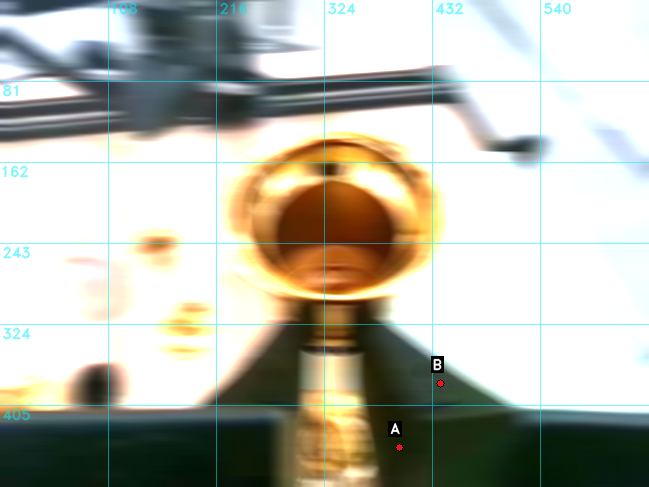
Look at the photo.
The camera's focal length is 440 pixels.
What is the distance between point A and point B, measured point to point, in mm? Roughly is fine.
11mm
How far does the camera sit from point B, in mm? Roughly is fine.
67mm
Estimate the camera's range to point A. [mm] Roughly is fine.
64mm
